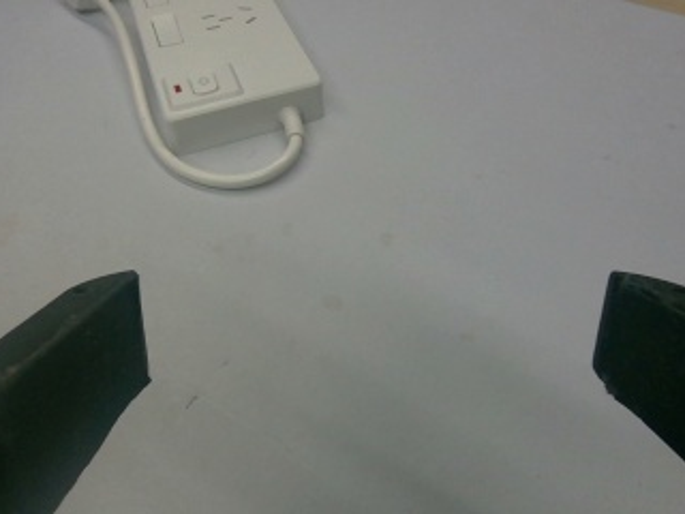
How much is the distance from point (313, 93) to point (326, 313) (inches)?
Roughly 4.9in.
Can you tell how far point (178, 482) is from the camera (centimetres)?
16.2cm from the camera.
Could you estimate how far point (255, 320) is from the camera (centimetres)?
About 19.8cm.
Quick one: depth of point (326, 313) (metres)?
It's about 0.200m away.
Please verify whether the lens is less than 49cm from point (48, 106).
yep
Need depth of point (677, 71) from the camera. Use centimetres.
That's 29.6cm.
